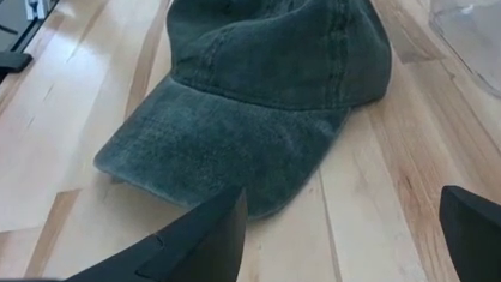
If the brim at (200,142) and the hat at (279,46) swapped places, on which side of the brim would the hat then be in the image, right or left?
left
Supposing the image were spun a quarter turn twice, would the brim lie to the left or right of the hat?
right
